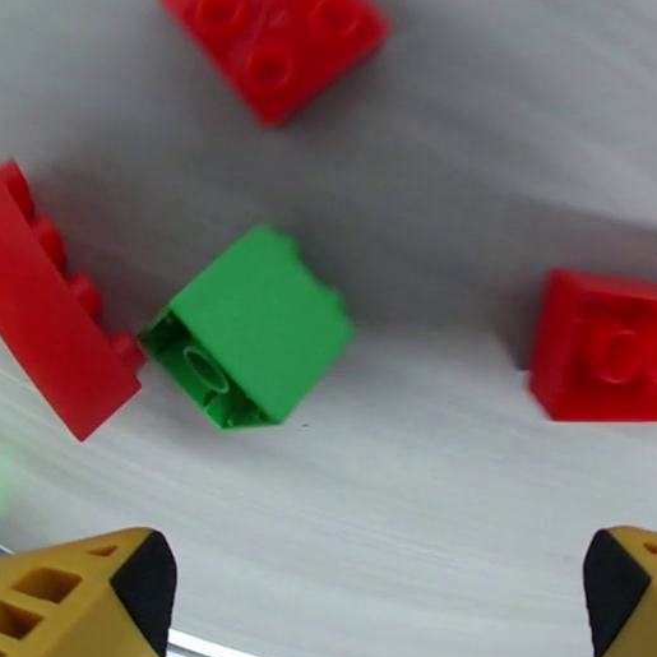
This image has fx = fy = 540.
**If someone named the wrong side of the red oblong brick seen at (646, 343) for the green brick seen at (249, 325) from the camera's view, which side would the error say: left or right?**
right

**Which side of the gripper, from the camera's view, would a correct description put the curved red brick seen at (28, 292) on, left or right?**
left

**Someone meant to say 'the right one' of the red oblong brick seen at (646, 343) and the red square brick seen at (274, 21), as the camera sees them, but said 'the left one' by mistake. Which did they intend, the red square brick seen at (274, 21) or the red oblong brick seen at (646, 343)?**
the red oblong brick

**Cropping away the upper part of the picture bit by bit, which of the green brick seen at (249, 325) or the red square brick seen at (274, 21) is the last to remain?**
the green brick

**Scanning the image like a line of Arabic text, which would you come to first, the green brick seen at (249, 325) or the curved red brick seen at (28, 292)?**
the green brick

